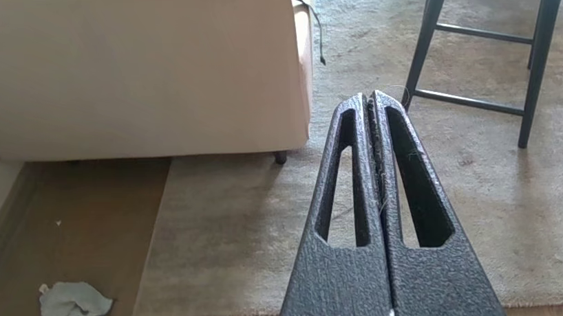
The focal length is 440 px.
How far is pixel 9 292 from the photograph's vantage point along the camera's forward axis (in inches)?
48.55

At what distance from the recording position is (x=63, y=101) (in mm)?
1074

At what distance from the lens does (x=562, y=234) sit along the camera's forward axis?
107.9 cm

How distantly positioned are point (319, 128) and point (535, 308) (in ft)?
2.490

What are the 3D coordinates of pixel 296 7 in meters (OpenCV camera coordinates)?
(0.039, -0.377, 1.085)

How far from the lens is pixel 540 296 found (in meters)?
1.005

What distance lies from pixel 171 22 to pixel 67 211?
0.751 metres

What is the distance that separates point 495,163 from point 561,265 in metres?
0.321

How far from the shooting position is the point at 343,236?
114.9 cm

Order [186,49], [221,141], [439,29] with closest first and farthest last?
[186,49], [221,141], [439,29]

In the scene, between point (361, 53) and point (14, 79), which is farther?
point (361, 53)

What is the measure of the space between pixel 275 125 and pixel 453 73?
2.392ft

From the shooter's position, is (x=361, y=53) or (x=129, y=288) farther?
(x=361, y=53)

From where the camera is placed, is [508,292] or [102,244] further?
[102,244]

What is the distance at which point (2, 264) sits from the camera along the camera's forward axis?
128.4 cm

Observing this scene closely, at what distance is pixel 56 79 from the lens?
1.019m

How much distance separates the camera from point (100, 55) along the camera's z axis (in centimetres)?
95.4

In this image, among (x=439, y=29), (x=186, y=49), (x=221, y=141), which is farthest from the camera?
(x=439, y=29)

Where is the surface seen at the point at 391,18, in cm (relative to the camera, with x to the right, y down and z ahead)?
(43.2, -55.3, 167.3)

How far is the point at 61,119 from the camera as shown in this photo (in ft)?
3.710

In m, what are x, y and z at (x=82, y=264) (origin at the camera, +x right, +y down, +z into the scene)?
(-0.518, 0.278, 1.251)

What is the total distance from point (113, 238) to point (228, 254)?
1.086 feet

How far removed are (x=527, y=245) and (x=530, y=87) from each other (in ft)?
1.376
